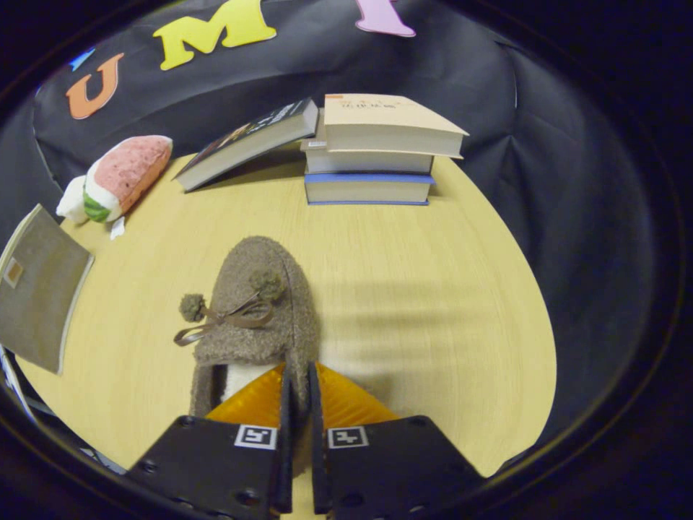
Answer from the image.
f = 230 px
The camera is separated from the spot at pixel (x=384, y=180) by 27.0cm.
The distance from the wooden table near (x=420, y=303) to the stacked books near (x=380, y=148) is 19.2cm.
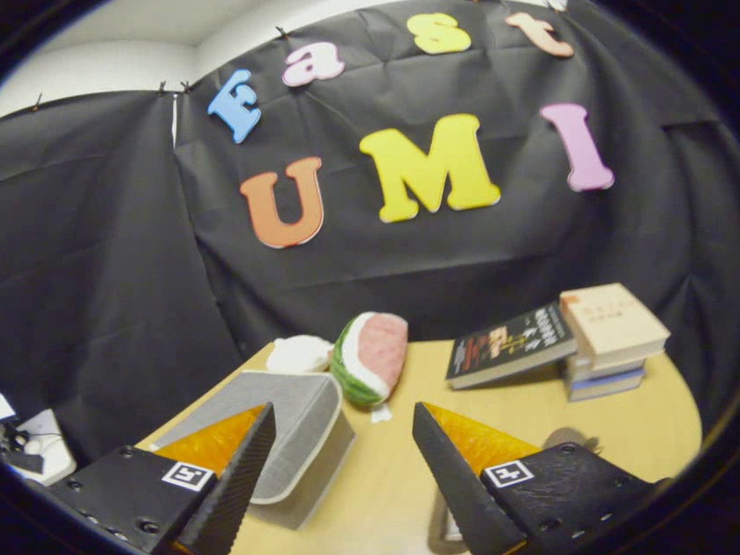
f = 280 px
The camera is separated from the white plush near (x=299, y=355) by 63.4cm.
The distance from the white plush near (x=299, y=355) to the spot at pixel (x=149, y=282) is 76.0cm.
